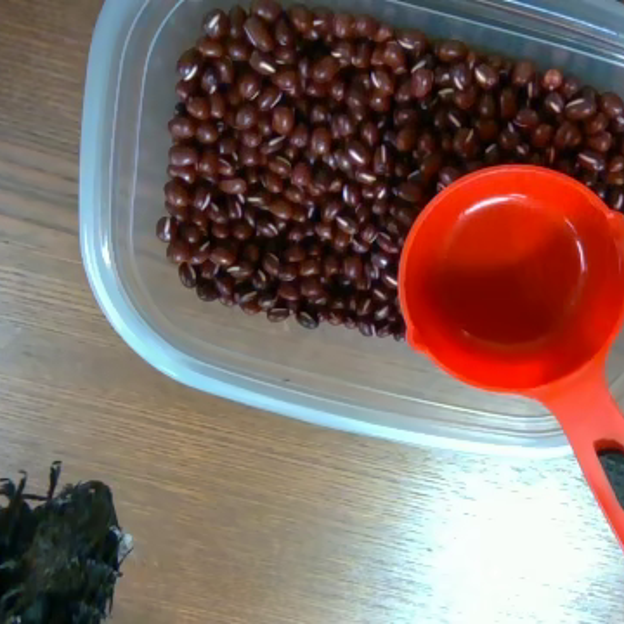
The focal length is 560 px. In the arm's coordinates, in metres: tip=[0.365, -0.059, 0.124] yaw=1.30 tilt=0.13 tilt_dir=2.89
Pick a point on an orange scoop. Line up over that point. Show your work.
Orange scoop: at (513, 257)
Going straight down, the gripper lands at: (394, 328)
Gap right in the picture ≈ 0.033 m
Gap up in the picture ≈ 0.030 m
Picture right, in the arm's axes = (cos(yaw), sin(yaw)) = (cos(1.30), sin(1.30)) = (0.267, 0.964)
Picture up, in the arm's axes = (-sin(yaw), cos(yaw)) = (-0.964, 0.267)
Move = gap right × picture right + gap up × picture up = 0.033 × (0.267, 0.964) + 0.030 × (-0.964, 0.267) = (-0.020, 0.040) m
Target = tip + move = (0.365, -0.059) + (-0.020, 0.040) = (0.345, -0.019) m
Distance to move = √((-0.020)² + 0.040²) = 0.045 m
Lined up to begin with (within 0.02 m)? 0.045 ≥ 0.02, so no
